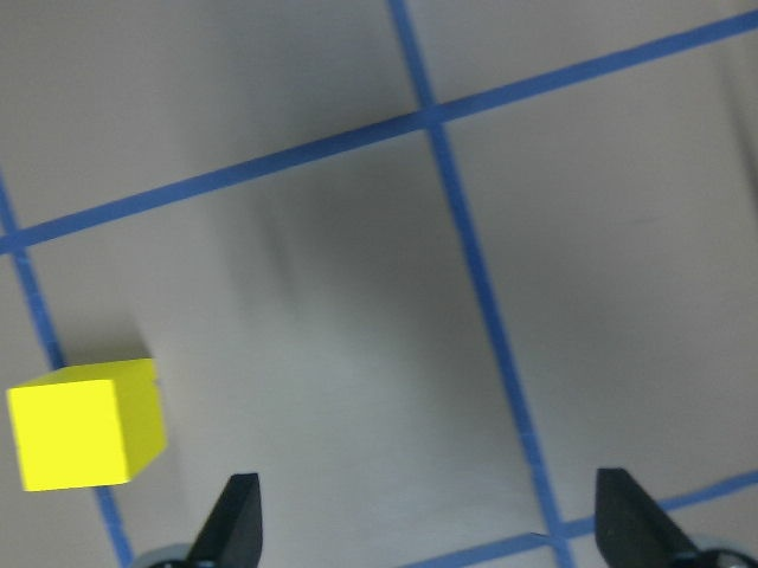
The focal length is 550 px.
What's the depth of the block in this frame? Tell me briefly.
10.1 inches or so.
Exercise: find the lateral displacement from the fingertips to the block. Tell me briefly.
It comes to 5.9 inches to the left.
